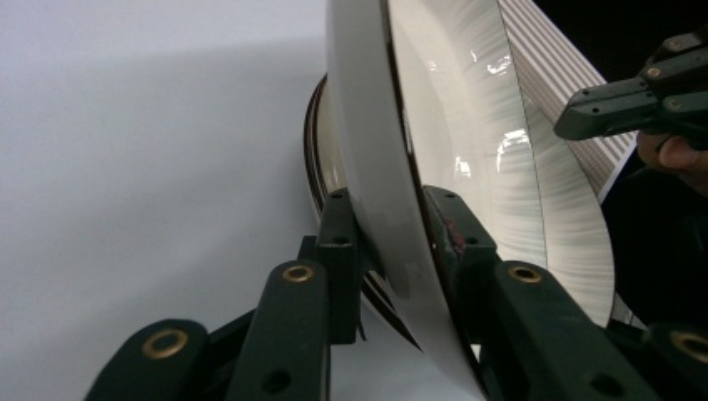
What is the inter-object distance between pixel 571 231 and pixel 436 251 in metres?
0.187

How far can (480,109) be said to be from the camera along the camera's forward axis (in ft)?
0.702

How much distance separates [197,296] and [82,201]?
53 mm

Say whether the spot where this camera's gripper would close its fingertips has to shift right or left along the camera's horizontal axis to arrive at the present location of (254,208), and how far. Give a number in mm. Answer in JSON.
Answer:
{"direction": "left", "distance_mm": 53}

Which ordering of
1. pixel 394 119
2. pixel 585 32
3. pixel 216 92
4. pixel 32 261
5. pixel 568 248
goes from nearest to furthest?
pixel 394 119 → pixel 32 261 → pixel 216 92 → pixel 568 248 → pixel 585 32

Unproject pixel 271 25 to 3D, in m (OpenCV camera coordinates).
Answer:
(-0.050, -0.105, 0.217)

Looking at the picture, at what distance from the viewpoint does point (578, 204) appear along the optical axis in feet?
0.723

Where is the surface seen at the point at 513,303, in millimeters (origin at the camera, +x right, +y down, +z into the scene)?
(28, 18, 62)

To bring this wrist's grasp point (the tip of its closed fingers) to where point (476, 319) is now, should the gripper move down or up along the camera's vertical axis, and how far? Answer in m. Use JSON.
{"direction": "down", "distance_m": 0.018}

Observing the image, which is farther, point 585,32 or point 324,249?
point 585,32

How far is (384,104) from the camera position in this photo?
66mm

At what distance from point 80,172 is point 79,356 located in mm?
64

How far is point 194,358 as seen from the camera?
55 mm

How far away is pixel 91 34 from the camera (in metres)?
0.160

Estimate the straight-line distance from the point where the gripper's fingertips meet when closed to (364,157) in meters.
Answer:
0.045

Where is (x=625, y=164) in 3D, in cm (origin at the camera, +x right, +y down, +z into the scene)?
(26.6, -3.6, 35.3)

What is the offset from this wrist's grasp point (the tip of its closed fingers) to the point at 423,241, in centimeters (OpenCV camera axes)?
(0.3, 0.0, -4.5)

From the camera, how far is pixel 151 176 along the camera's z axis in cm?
14.3

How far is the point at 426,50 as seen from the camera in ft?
0.636

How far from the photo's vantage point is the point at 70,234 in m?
0.121

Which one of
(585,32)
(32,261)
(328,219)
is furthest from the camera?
(585,32)

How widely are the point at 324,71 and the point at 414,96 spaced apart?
2.54 inches

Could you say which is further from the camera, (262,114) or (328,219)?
(262,114)

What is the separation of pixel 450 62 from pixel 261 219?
137 millimetres

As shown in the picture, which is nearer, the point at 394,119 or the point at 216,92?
the point at 394,119

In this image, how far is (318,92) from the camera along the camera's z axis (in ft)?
0.506

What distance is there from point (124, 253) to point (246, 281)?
43mm
